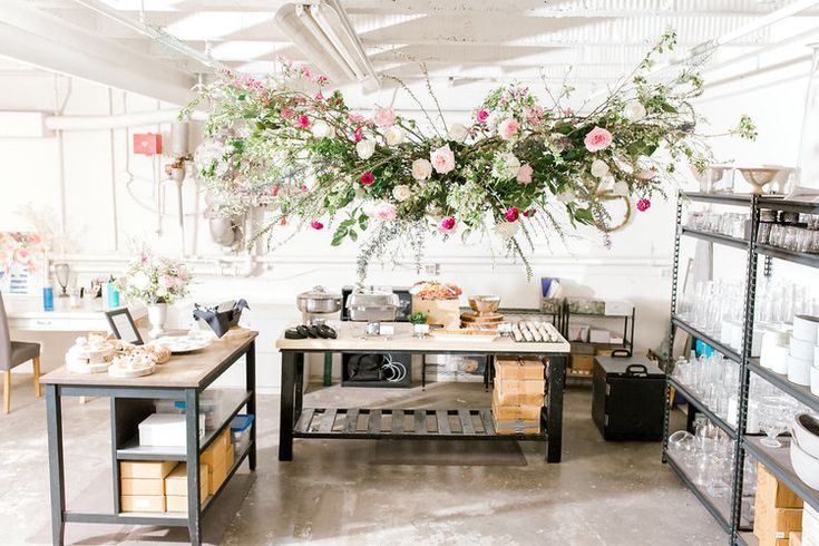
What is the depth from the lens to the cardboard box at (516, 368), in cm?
544.5
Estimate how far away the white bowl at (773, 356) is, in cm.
376.0
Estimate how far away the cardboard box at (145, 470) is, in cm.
395.5
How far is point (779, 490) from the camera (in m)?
3.70
